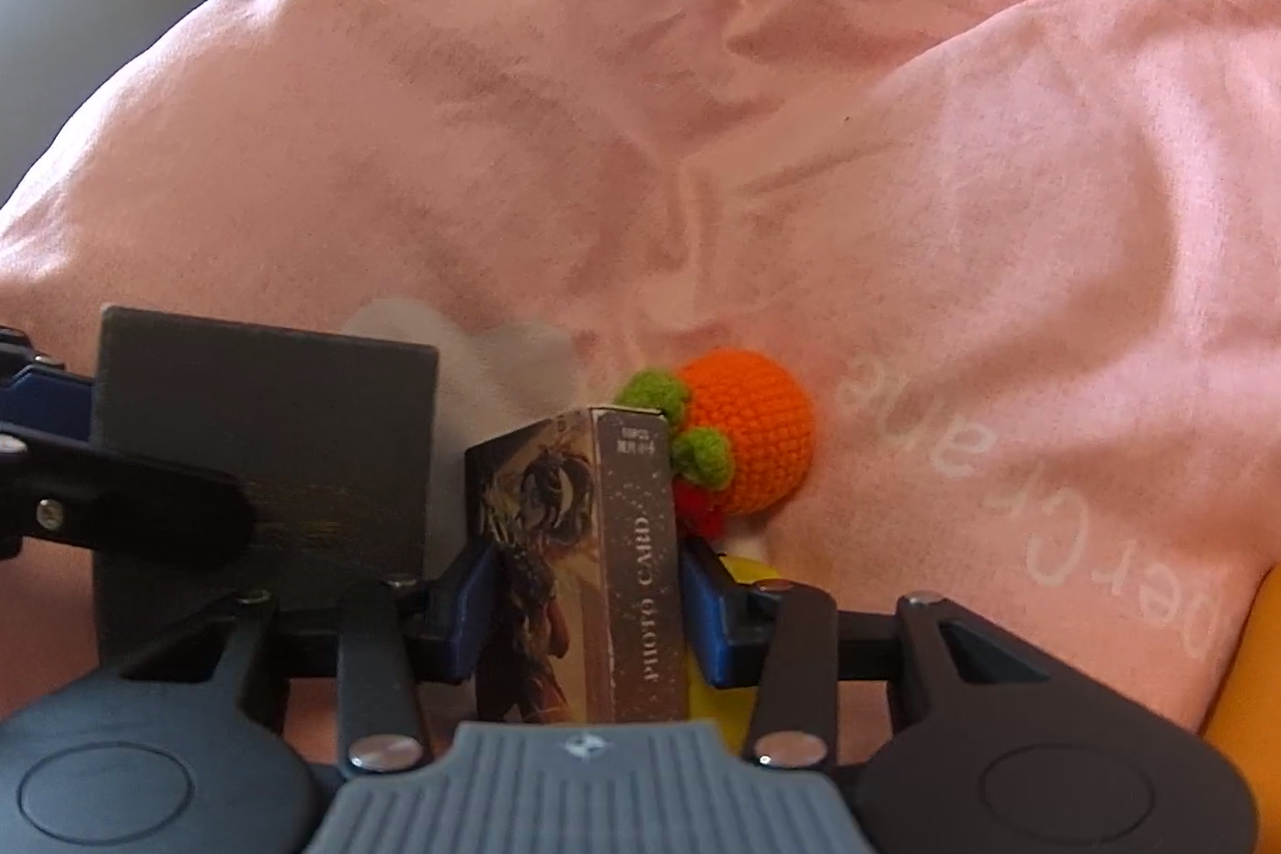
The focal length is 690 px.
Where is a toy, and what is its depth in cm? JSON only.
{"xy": [741, 419], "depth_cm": 15.4}
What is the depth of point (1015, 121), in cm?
16.6
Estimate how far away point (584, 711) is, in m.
0.131
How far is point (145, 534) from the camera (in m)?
0.095
